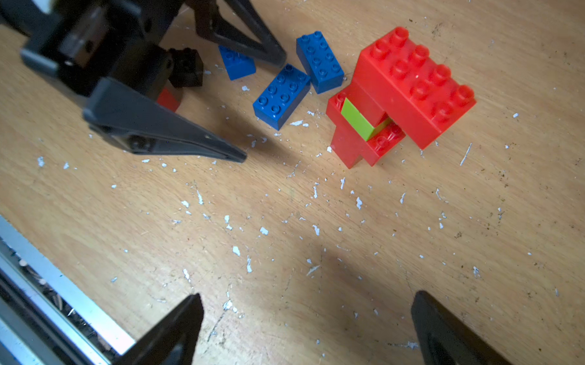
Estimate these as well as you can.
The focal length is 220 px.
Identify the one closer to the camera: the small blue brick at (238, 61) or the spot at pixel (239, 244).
The spot at pixel (239, 244).
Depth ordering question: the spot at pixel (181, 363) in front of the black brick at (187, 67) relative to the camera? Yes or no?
Yes.
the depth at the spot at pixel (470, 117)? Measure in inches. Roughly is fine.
About 10 in.
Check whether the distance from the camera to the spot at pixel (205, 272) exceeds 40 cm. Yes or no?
No.
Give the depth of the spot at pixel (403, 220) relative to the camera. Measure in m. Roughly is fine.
About 0.21 m.
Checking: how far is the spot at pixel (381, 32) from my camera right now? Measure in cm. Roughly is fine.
About 28 cm.
